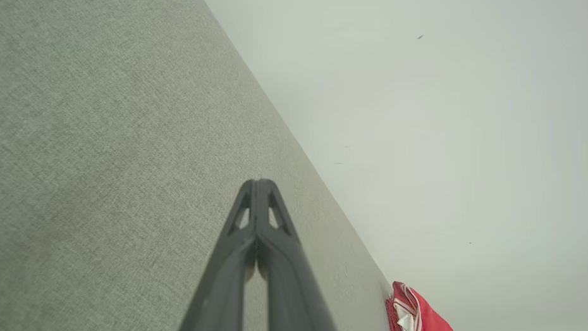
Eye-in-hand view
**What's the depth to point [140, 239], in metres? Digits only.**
0.157

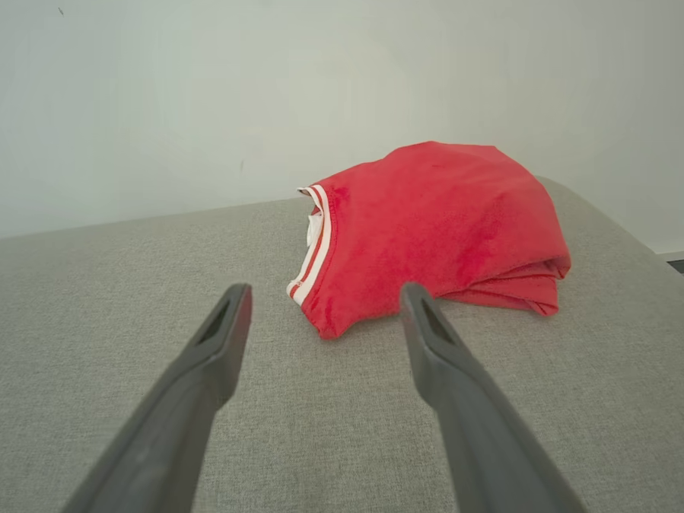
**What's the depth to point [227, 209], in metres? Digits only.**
0.455

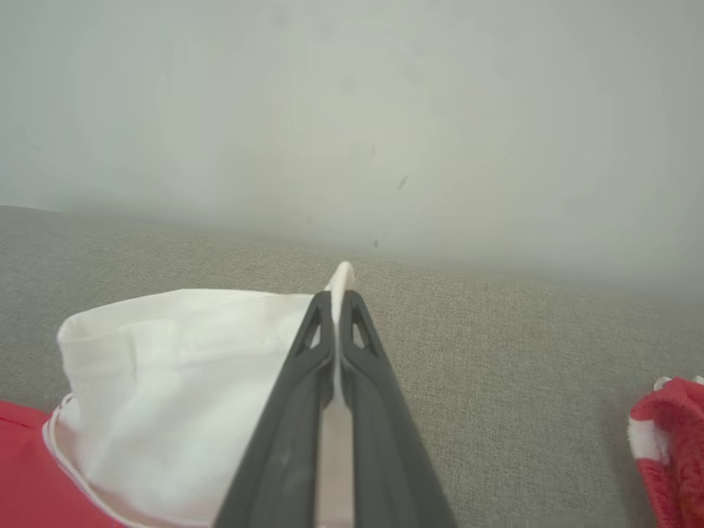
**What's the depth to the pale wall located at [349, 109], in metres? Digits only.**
0.364

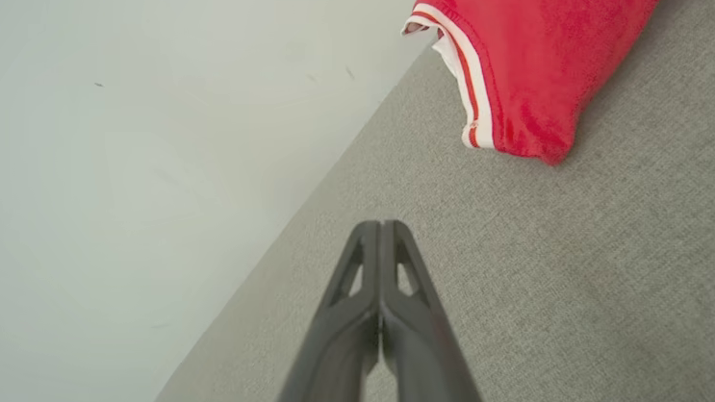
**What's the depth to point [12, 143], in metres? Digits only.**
0.620

